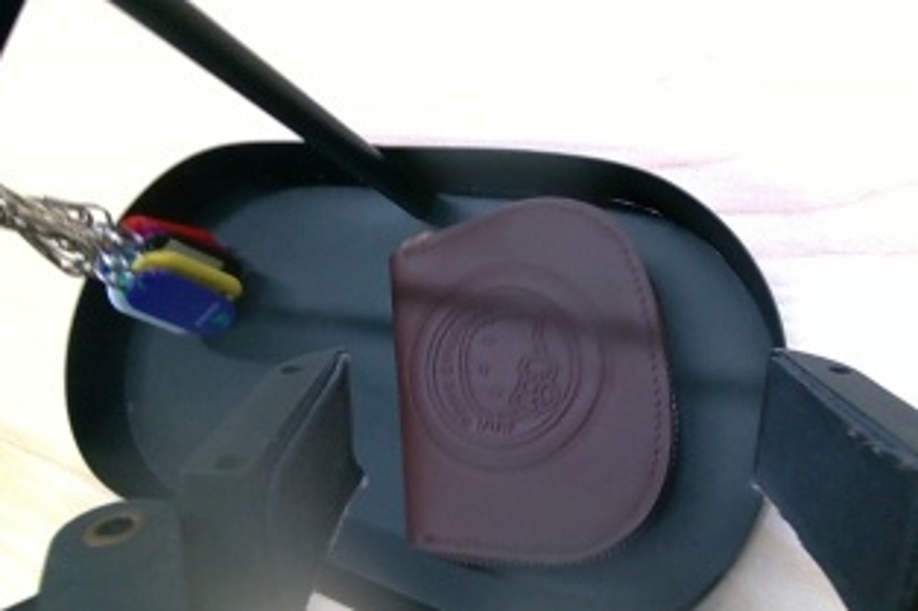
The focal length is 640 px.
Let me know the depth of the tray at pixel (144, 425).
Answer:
The distance between the lens and the tray at pixel (144, 425) is 11.4 inches.
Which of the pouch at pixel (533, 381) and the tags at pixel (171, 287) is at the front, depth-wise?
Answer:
Of the pouch at pixel (533, 381) and the tags at pixel (171, 287), nearest the camera position is the pouch.
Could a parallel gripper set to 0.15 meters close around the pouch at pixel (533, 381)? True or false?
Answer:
True.
